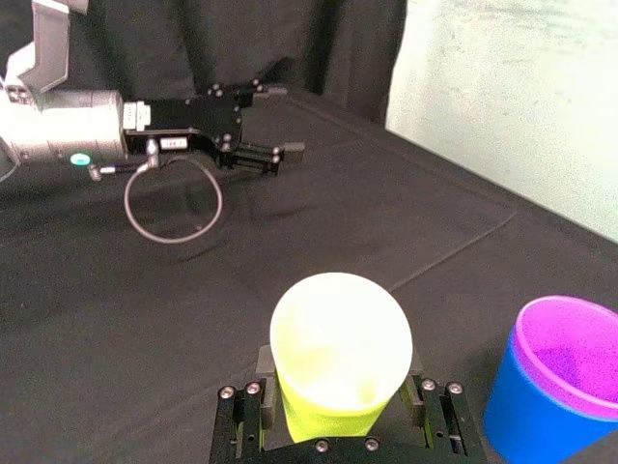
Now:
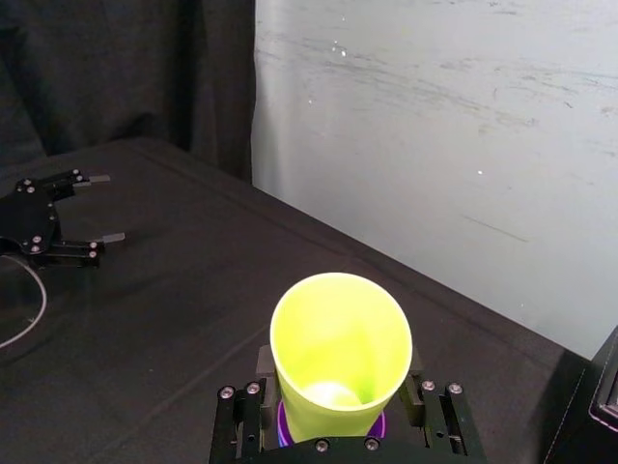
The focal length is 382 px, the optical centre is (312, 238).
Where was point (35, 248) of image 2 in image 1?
[225, 146]
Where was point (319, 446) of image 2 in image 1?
on the gripper
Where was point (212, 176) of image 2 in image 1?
[353, 121]
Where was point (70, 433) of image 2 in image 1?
[244, 330]
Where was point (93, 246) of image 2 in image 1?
[275, 151]
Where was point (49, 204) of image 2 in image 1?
[235, 108]
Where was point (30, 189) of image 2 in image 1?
[219, 93]
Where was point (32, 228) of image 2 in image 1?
[223, 128]
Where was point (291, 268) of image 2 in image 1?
[448, 213]
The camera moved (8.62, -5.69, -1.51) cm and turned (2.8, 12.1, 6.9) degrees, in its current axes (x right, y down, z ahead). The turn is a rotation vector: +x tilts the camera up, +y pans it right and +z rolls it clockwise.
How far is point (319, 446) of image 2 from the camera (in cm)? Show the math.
Same point in image 1: it moves with the camera, so can't triangulate
Depth by eye: about 11.8 cm
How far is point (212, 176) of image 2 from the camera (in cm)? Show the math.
Same point in image 1: (353, 121)
Lens distortion: small
Corrected for the turn = (353, 121) rotated by (-2.8, -12.1, -6.9) degrees = (259, 142)
Shift in x = 259 - 212 = 47 px
Pixels from centre = 259 - 312 = -53 px
Depth = (focal length * move right - pixels from centre * move ahead) / shift = (382 * 8.62 - (-53) * (-1.51)) / 47 = (3292.84 - 80.03) / 47 = 3212.81 / 47 = 68.4 cm
